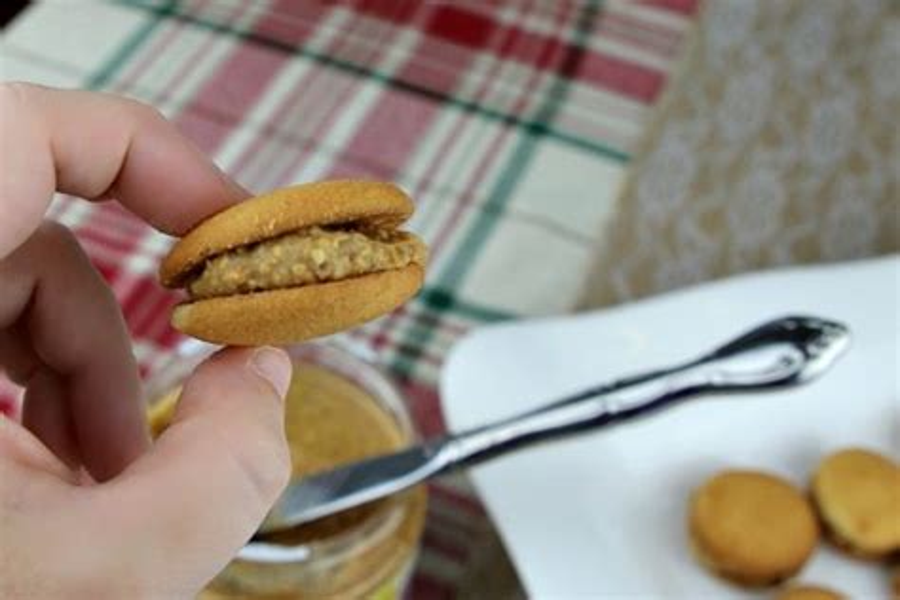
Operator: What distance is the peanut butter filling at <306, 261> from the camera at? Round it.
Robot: 12 in
